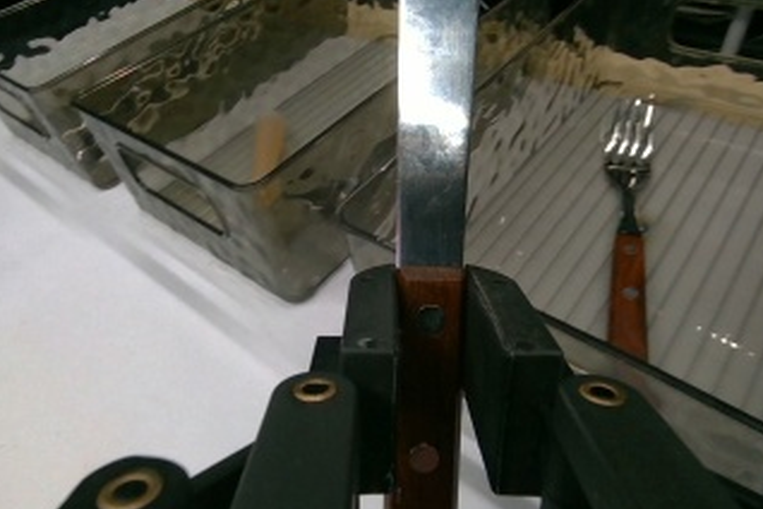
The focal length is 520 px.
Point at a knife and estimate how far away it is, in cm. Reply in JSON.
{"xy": [437, 6], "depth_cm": 8.2}
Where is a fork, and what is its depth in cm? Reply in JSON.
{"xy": [629, 135], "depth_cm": 31.0}
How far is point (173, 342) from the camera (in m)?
0.255
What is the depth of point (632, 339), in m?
0.210
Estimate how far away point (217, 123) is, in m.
0.356
